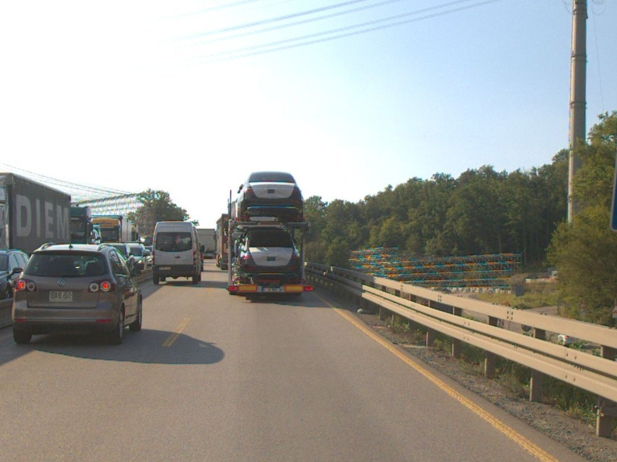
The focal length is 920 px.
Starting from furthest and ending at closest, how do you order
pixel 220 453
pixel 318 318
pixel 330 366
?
pixel 318 318
pixel 330 366
pixel 220 453

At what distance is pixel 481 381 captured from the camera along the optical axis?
38.6 feet

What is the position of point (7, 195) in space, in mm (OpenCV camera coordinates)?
(-10609, -1186, 32187)

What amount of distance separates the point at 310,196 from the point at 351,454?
65.9 ft

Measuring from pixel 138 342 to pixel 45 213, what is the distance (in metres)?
25.5

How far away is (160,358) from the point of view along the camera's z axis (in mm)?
13069

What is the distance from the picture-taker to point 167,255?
128 ft

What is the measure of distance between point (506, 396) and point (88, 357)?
6095mm

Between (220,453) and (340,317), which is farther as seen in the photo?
(340,317)

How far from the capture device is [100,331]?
13782 mm

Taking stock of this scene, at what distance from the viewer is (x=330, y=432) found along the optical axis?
7.88m

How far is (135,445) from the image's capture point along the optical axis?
725cm

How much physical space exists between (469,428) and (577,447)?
39.4 inches

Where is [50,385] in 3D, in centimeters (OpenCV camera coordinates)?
(-291, 167, 1031)

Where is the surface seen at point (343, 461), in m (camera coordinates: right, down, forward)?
(0.27, 1.65, 6.87)

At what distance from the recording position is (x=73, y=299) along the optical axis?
44.6ft

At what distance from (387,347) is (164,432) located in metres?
7.74

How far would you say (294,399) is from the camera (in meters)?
9.67

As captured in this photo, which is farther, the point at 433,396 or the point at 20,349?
the point at 20,349

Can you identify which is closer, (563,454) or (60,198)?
(563,454)

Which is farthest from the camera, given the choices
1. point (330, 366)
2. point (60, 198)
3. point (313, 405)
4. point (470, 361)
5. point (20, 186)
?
point (60, 198)

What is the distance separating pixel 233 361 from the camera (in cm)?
1315

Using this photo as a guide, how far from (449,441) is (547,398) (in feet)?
10.6
